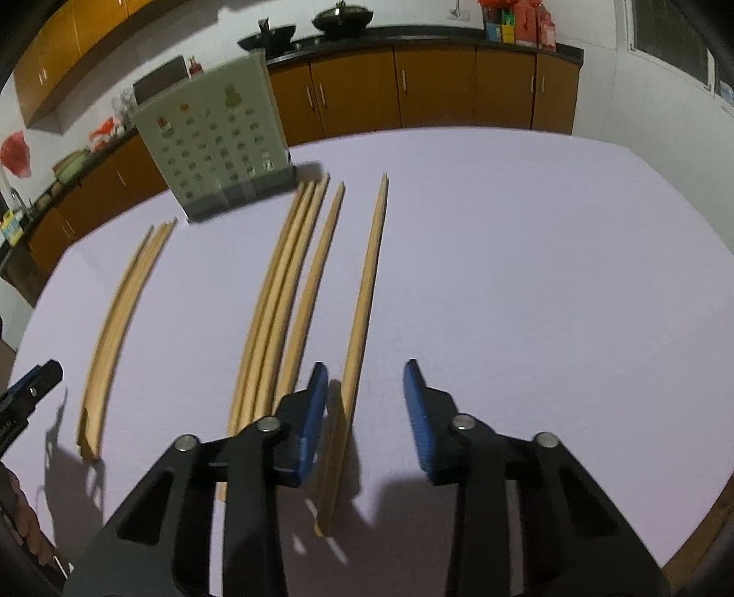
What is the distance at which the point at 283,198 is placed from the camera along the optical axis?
0.256 m

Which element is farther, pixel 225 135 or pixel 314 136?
pixel 314 136

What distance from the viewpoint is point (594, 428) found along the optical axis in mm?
97

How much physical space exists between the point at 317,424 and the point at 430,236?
0.150 meters

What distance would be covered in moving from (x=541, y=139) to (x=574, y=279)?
295mm

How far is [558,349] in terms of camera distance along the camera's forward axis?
0.128 meters

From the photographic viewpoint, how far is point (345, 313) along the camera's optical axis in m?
0.163

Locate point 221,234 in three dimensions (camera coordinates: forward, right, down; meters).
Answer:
(0.236, -0.136, -0.060)

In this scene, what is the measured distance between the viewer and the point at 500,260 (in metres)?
0.173

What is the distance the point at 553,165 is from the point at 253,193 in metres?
0.342

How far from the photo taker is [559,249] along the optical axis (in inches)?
6.80

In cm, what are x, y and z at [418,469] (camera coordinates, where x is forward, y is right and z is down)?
(10.5, 2.2, 7.4)

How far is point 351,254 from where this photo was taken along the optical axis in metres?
0.193

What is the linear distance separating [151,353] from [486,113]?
65.96 inches

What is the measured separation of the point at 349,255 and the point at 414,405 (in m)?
0.121

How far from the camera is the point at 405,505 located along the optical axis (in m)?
0.096

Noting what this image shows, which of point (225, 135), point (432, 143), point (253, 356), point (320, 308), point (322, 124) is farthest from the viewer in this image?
point (322, 124)

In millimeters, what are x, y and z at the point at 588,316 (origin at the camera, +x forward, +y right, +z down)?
(136, 138, 11)

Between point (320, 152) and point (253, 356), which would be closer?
point (253, 356)

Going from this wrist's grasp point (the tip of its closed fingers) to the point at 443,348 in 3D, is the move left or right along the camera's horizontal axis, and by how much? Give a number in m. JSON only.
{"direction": "right", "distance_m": 0.038}

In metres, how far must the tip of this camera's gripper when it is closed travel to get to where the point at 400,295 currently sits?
0.056

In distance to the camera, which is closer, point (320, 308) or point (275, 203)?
point (320, 308)

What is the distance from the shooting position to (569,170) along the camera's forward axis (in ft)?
0.817

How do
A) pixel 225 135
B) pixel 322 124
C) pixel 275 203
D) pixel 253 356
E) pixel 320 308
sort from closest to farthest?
pixel 253 356
pixel 320 308
pixel 225 135
pixel 275 203
pixel 322 124

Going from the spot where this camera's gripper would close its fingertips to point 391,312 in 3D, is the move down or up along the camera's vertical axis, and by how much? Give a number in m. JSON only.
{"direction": "up", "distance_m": 0.029}

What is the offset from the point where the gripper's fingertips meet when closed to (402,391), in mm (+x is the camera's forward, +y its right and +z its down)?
(0, 16, 8)

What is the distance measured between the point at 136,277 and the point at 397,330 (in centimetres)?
26.1
